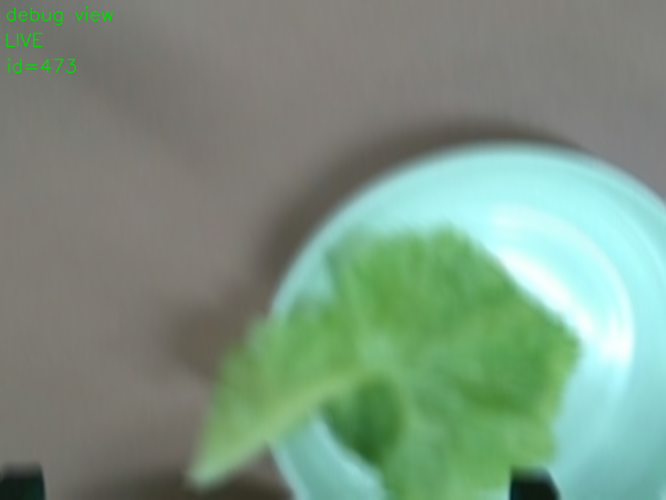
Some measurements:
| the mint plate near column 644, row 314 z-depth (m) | 0.349 |
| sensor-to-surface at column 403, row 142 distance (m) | 0.335 |
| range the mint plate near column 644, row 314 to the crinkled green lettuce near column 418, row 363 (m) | 0.104 |
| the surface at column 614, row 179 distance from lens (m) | 0.313 |
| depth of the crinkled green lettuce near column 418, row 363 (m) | 0.338 |
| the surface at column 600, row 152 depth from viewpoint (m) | 0.341 |
